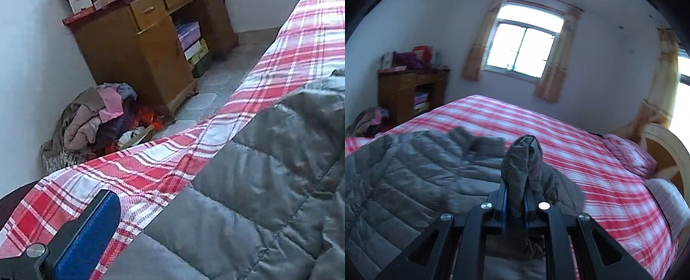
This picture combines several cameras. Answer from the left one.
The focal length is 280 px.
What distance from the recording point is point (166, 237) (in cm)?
24.0

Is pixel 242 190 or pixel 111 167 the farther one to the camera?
pixel 111 167

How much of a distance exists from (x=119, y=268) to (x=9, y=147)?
1.492 m

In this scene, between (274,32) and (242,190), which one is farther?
(274,32)

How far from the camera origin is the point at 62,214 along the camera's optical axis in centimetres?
35.4

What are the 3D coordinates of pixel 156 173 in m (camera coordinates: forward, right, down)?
(0.383, -0.023, 0.047)

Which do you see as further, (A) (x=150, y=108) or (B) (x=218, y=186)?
(A) (x=150, y=108)

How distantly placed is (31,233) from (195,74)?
1.764 m

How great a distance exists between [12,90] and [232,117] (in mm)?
1446

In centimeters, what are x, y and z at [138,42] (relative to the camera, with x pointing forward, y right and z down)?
(142.7, -20.1, -51.8)

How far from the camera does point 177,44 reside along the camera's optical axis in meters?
1.652

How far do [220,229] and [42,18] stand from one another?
67.43 inches

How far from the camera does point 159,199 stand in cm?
32.0

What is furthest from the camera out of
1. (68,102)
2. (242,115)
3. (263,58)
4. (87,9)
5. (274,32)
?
(274,32)

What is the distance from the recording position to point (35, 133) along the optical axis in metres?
1.538

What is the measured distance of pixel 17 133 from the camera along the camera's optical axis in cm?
144.5

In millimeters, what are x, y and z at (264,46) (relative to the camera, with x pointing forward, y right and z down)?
(2065, 738, -759)

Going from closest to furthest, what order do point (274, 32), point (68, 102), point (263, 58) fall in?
point (263, 58)
point (68, 102)
point (274, 32)

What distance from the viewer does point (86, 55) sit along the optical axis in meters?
1.730

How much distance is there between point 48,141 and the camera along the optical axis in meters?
1.590

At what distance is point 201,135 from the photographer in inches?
15.90

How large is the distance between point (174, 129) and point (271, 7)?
4.326ft

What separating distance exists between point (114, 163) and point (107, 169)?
3.2cm
